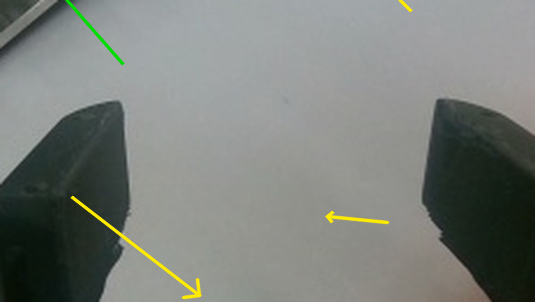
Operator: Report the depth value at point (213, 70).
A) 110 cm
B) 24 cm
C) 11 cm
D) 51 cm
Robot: B
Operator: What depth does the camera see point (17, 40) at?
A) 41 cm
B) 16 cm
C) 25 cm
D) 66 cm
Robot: C
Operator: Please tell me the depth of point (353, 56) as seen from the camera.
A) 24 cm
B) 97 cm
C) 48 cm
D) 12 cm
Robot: A
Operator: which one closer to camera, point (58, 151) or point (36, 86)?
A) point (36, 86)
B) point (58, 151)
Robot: B
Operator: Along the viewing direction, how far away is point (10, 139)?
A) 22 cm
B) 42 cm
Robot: A
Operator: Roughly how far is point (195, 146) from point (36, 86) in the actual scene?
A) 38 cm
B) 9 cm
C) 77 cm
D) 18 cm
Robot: B
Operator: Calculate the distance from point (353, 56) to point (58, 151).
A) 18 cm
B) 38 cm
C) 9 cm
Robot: A
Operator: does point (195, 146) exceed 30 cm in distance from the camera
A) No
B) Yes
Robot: A
